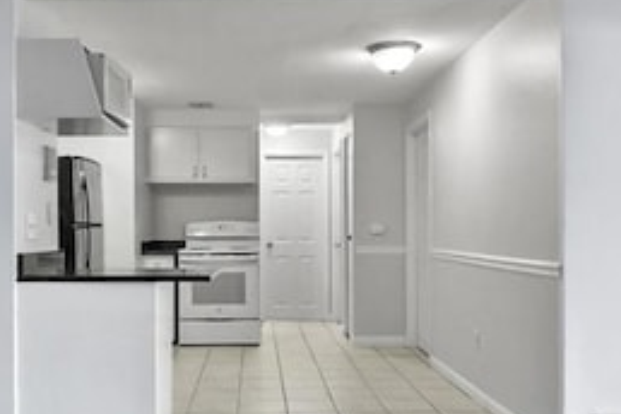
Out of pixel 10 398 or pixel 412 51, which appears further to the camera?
pixel 412 51

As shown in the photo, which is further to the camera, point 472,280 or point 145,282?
point 472,280

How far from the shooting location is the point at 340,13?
15.1 ft

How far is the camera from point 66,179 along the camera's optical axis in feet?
15.7

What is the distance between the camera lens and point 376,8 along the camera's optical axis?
4.53 m

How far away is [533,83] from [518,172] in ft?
1.60

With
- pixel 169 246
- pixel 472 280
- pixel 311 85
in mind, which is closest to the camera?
pixel 472 280

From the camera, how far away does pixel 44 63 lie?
3903 millimetres

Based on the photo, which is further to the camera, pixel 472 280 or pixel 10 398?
pixel 472 280

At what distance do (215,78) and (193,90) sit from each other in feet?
1.96

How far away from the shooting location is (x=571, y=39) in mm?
3912

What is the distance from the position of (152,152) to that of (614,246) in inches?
208

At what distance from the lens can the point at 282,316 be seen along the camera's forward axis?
1001 centimetres

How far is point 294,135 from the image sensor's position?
1020cm

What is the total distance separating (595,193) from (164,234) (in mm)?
5665

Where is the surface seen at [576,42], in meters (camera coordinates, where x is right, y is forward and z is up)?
(1.21, 3.91, 0.76)

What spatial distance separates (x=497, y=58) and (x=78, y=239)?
267 centimetres

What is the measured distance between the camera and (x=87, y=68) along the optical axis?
12.8 ft

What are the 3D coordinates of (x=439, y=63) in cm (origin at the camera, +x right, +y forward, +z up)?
(92, 611, 104)

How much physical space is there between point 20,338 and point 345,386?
106 inches

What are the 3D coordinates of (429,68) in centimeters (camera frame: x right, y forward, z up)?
(87, 626, 103)

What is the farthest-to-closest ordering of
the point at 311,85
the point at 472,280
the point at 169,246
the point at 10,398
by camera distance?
the point at 169,246 > the point at 311,85 > the point at 472,280 > the point at 10,398

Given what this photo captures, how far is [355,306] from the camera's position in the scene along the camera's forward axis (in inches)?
312
